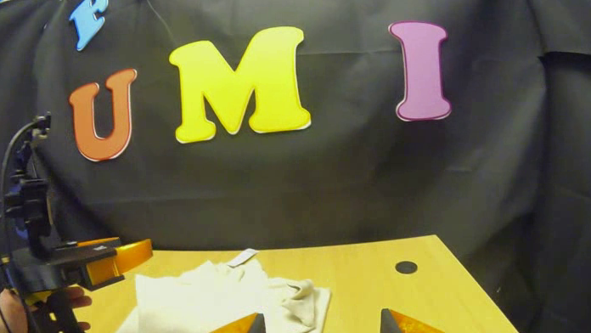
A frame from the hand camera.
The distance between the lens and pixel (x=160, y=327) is 378 millimetres.
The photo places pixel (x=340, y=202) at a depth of 682 millimetres.
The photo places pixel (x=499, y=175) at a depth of 601 millimetres.
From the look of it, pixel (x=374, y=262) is 588 millimetres from the camera.
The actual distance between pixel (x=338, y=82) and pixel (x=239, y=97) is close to 238 millimetres.
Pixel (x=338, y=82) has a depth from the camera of 616 millimetres.
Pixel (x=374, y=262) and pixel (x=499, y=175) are 452 millimetres apart.
